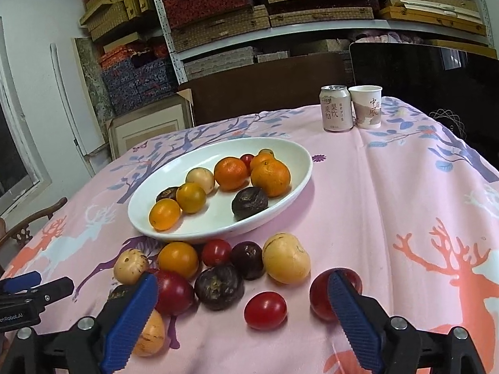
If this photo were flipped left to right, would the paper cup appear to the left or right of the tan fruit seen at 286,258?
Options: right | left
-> left
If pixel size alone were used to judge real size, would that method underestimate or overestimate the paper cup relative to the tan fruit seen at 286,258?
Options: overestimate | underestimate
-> underestimate
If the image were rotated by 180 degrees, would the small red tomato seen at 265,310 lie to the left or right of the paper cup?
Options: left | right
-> right
